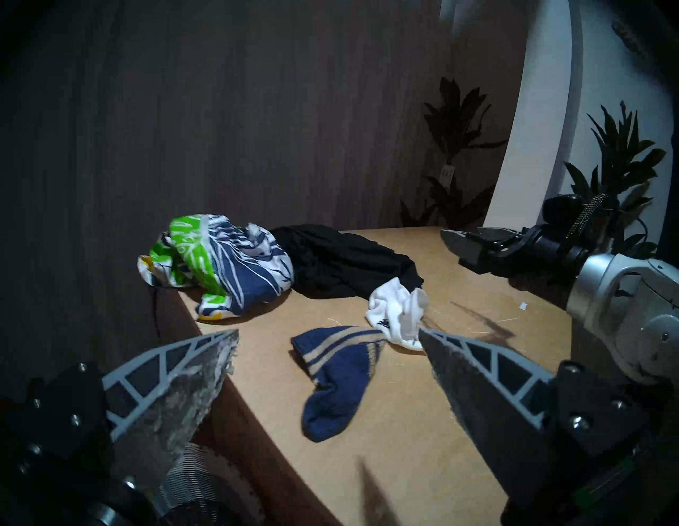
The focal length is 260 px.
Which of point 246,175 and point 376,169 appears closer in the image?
point 246,175

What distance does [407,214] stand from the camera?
1677 mm

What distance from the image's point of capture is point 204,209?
98.2cm

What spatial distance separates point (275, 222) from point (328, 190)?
341 mm

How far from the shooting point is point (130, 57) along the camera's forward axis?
60.7 cm

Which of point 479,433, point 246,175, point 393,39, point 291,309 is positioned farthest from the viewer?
point 393,39

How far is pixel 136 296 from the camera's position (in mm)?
893

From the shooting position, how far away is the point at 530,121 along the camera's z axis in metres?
0.94

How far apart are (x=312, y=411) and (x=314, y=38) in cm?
134.4

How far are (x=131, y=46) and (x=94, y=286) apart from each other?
2.634 feet

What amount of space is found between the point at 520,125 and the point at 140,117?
1458 mm

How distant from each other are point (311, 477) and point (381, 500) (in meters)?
0.05

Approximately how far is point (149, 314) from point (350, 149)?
121.2 cm

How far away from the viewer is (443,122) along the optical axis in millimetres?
1449

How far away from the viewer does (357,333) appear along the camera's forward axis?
25.2 centimetres

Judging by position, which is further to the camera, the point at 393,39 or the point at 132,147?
the point at 393,39

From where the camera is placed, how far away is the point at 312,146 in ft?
3.94

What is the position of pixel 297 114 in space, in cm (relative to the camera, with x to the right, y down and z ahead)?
(-16.3, -64.8, 109.5)

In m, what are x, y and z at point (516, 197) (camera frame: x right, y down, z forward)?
(0.786, -0.279, 1.036)

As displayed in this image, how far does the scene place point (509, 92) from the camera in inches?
52.27

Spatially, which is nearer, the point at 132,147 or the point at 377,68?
the point at 132,147

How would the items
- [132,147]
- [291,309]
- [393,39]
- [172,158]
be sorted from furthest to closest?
[393,39] → [172,158] → [132,147] → [291,309]

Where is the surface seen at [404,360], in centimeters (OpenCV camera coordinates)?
(7.7, 11.0, 27.9)
